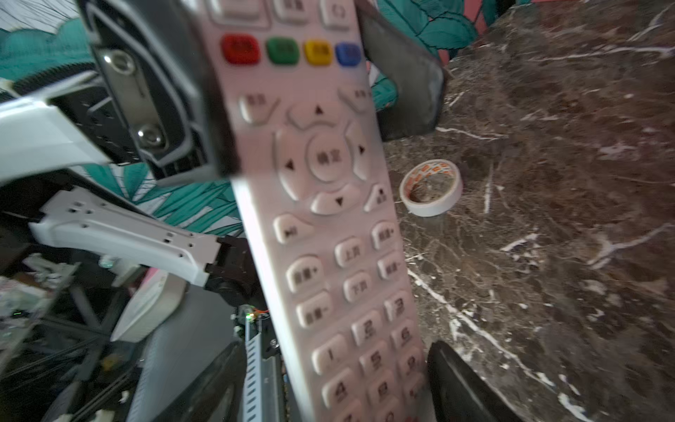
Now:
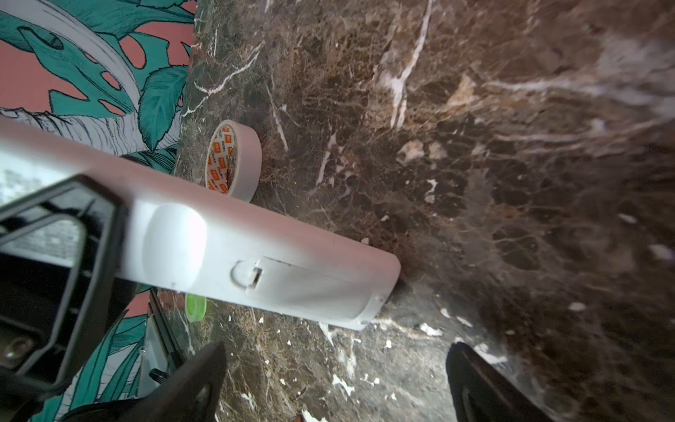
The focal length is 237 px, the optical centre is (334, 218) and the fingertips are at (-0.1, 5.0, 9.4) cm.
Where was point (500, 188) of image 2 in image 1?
[647, 347]
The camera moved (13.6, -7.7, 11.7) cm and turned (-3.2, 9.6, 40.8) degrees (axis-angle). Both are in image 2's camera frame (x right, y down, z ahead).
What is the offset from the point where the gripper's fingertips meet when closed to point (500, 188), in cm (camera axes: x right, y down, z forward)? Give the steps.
Same point in image 1: (647, 347)
Lens distortion: small, but non-square pixels can throw off triangulation
Depth ≈ 10.9 cm
Right of the camera = (x − centre x) × depth / focal length = (500 − 334) × 10.9 / 237 = 7.6 cm
Down from the camera = (y − centre y) × depth / focal length = (188 − 218) × 10.9 / 237 = -1.4 cm
From the fingertips = (right, down, depth) − fingertips = (7.6, -1.4, 10.9) − (-0.1, 5.0, 9.4) = (7.7, -6.4, 1.5) cm
Would the fingertips close on that exact spot? no
